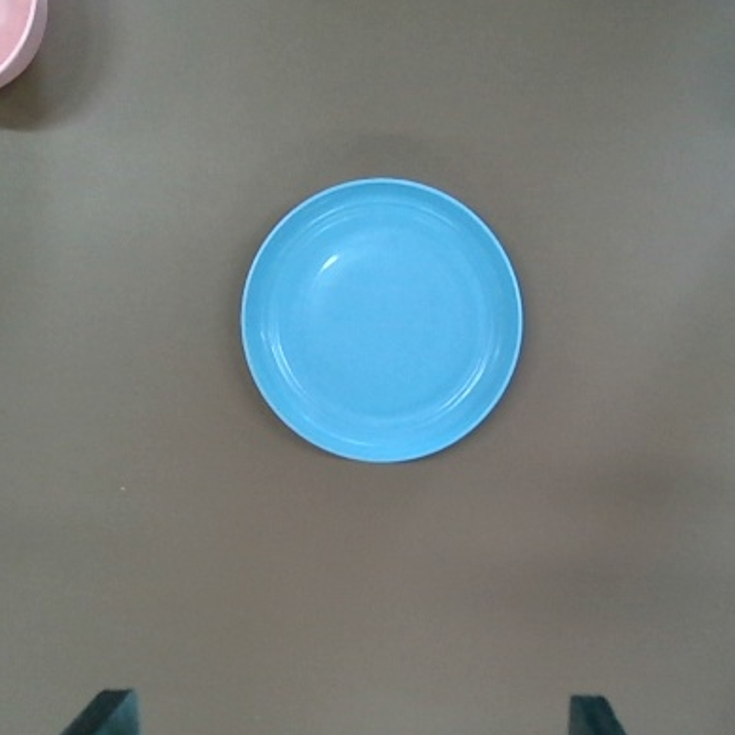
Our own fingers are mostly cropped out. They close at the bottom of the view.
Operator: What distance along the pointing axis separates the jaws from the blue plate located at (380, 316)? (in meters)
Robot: 0.385 m
